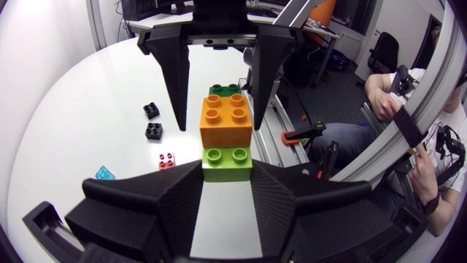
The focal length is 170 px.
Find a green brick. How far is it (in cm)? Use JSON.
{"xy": [228, 164], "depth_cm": 10.4}
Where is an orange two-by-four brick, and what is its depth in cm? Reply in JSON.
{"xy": [226, 127], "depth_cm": 10.3}
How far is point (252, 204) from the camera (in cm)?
26.7
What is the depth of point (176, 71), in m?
0.119
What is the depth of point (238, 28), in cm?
13.3
